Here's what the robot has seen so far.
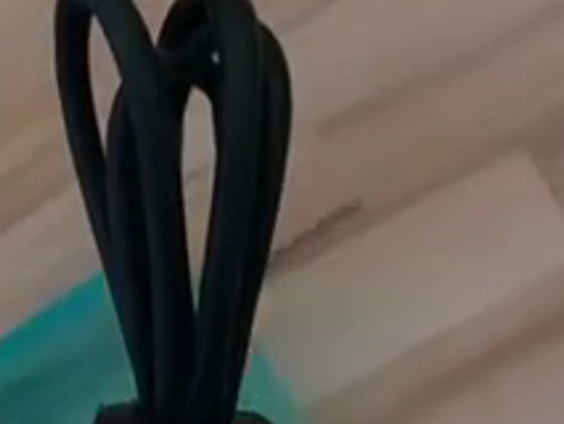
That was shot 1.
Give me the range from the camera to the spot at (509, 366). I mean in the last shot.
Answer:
30.3 centimeters
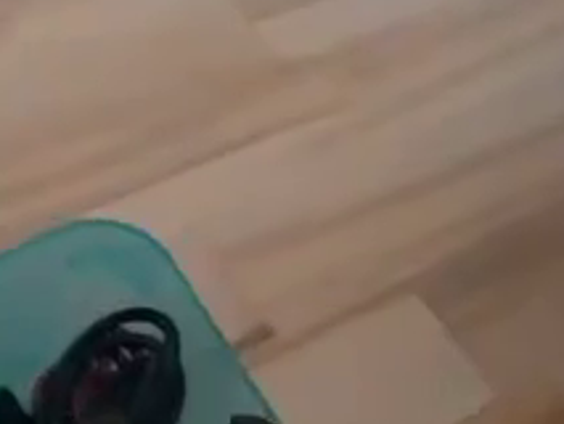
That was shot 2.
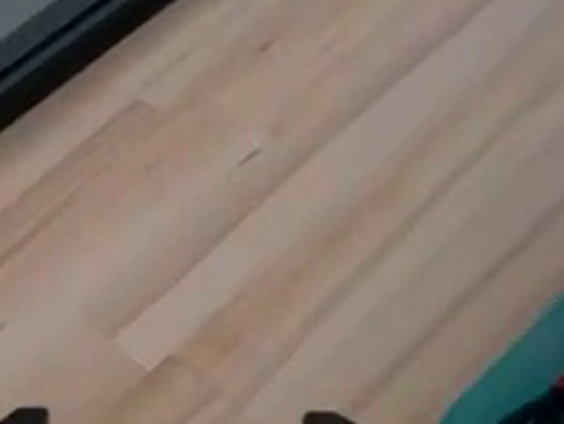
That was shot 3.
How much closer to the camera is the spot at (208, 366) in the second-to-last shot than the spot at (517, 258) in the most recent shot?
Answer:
10.7 centimeters
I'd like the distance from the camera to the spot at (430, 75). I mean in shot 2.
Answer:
35.3 centimeters
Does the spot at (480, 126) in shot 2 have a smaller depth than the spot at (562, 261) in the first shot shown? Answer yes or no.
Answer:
no
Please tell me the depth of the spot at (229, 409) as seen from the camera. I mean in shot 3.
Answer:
32.0 centimeters
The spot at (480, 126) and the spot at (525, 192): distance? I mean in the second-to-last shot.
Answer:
3.1 centimeters
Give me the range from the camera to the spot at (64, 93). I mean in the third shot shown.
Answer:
43.4 centimeters
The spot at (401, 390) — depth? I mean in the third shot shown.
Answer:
32.4 centimeters
